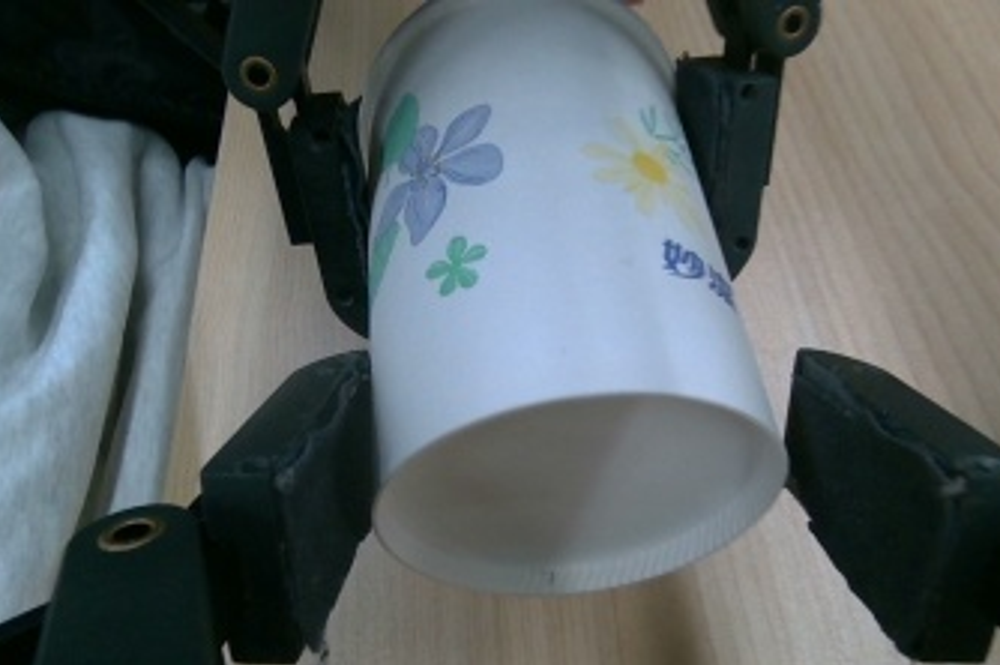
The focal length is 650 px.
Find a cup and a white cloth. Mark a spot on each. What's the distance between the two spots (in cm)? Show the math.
Cup: at (585, 453), depth ≈ 7.4 cm
White cloth: at (52, 223), depth ≈ 21.6 cm
Gap in the image plane ≈ 17.5 cm
Depth gap = 21.6 − 7.4 = 14.2 cm
Total distance = √(gap in the image plane² + depth gap²) = √(17.5² + 14.2²) = 22.5 cm
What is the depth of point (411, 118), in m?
0.091
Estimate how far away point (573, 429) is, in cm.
7.1
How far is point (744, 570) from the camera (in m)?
0.150
